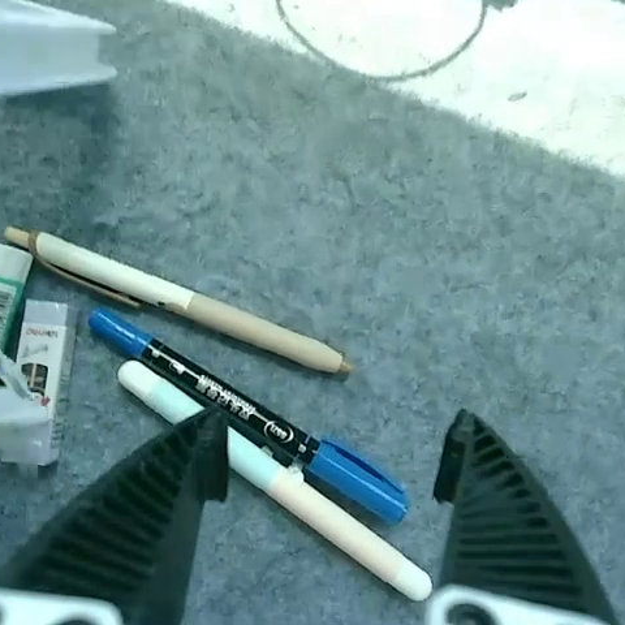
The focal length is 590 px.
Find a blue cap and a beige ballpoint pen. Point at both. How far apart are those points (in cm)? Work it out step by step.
Blue cap: pixel (336, 465), depth ≈ 21.4 cm
Beige ballpoint pen: pixel (81, 266), depth ≈ 22.3 cm
Offset in the image plane ≈ 12.1 cm
Depth offset = 22.3 - 21.4 = 0.9 cm
Straight-line distance = sqrt(offset in the image plane^2 + depth offset^2) = sqrt(12.1^2 + 0.9^2) = 12.1 cm
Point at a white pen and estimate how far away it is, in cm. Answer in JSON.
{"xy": [284, 485], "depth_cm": 21.5}
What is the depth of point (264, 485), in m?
0.216
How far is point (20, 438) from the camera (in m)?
0.207
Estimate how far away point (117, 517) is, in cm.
9.3
